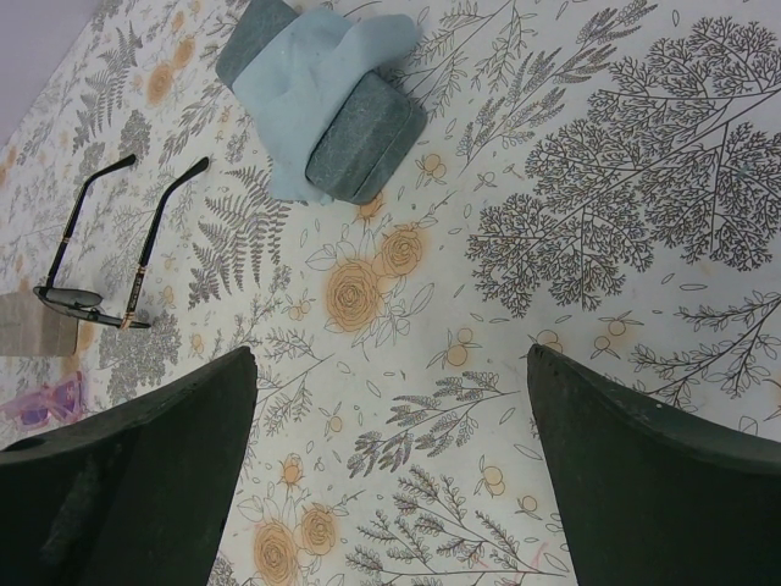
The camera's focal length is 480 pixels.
**Looking at the gripper, is the light-blue cloth at 294,88 off to its left or its right?**
Horizontally, the light-blue cloth at 294,88 is offset from the gripper to the left.

**how much do we shift the wrist sideways to center the fingers on the floral-printed table covering at 581,204
A rough figure will do.**
In the left-right direction, the floral-printed table covering at 581,204 is displaced from the claw by 88 mm to the right.

**I want to know how far the light-blue cloth at 294,88 is from the camera. A rough figure will do.**
Along the camera's viewing axis, the light-blue cloth at 294,88 is 276 mm out.

**What is the depth gap between the gripper fingertips and the floral-printed table covering at 581,204, along the approach direction only? A rough figure will do.**
Moving straight along its axis, the tool tip reaches the level of the floral-printed table covering at 581,204 after 92 mm.

